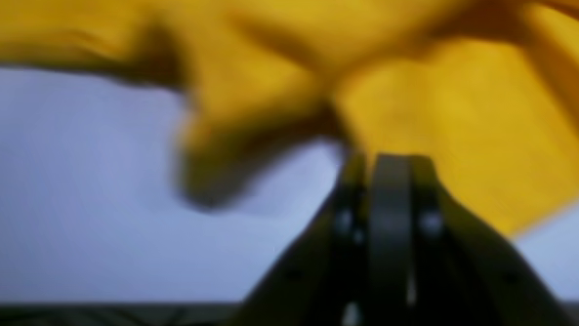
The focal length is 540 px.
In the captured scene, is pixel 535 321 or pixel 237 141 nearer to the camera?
pixel 535 321

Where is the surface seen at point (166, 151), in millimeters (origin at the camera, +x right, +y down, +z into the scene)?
(-40, -3, 198)

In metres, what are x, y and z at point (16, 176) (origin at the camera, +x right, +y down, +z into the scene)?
(-0.088, 0.006, 0.200)

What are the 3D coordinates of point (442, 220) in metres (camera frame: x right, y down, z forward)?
(0.027, 0.010, 0.092)

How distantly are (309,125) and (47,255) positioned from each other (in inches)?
3.71

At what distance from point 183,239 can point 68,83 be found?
73 mm

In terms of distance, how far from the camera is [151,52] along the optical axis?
210 millimetres

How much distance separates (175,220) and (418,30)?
0.110 m

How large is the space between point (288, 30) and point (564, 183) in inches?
4.36

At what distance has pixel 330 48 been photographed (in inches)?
7.58

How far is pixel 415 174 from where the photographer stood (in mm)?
105

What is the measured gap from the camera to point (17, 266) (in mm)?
185

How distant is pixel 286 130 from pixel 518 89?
0.089 metres

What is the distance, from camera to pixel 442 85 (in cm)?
20.1

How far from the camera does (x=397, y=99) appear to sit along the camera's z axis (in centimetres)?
19.3

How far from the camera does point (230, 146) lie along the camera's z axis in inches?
7.47

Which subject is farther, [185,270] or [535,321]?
[185,270]

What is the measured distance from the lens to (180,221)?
0.187 metres

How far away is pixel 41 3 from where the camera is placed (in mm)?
228

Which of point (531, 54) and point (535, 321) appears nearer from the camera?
point (535, 321)
